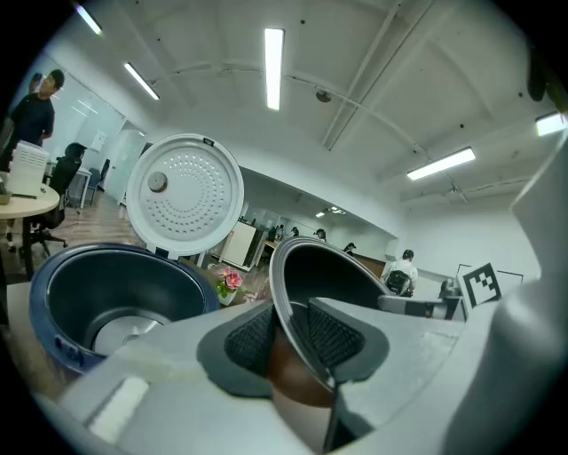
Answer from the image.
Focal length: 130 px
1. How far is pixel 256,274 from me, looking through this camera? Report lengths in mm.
Close to 2844 mm.
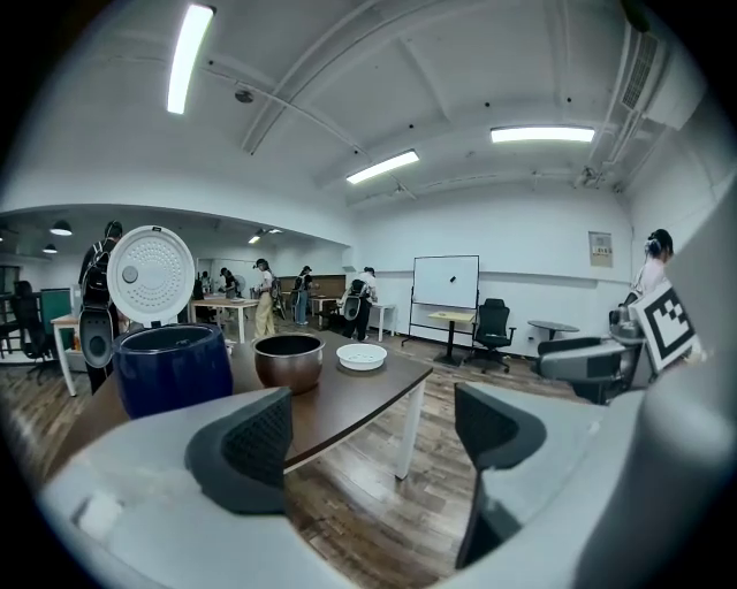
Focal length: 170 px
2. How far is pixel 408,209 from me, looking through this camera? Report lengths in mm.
Close to 3366 mm.
